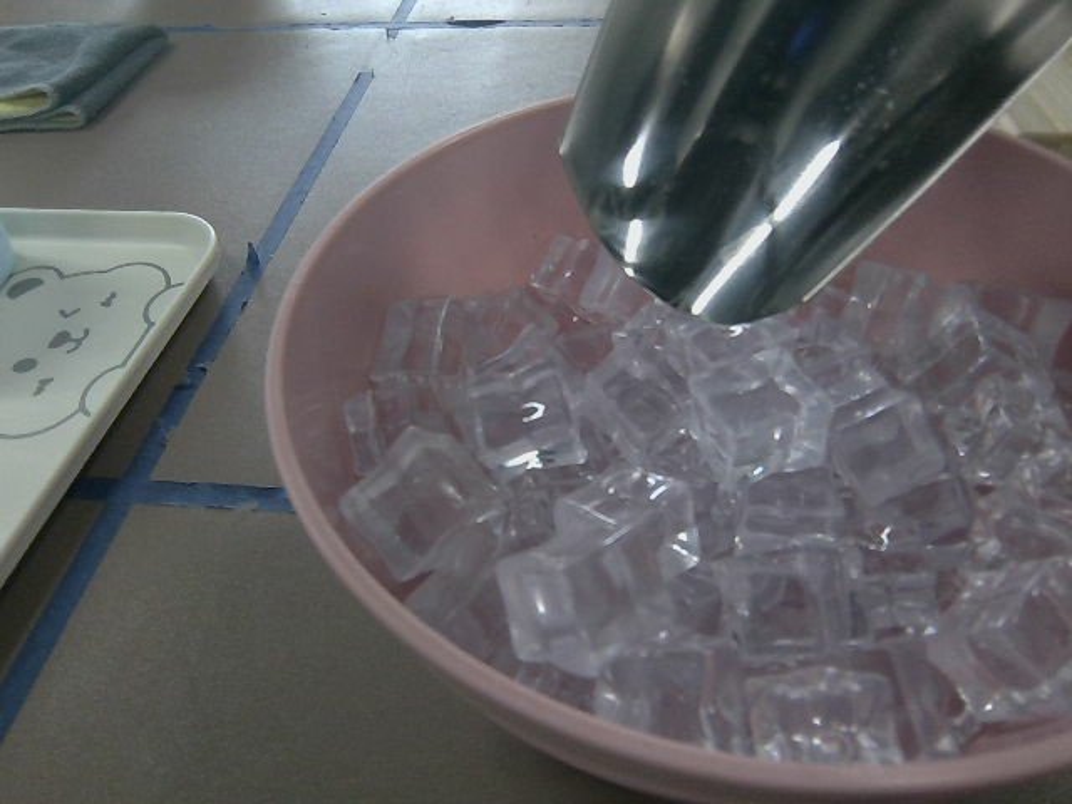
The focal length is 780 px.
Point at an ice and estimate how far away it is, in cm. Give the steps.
Pixel: (426, 493)
Edge pixels: (368, 538), (469, 457)
Apparent size = sqrt((469 - 368)^2 + (538 - 457)^2) = 129 px
Real size: about 2.9 cm
Depth = focal length * real size / apparent size = 780 * 2.9 / 129 = 17.5 cm
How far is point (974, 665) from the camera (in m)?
0.15
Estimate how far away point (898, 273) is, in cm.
20.6
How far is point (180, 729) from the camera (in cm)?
20.7
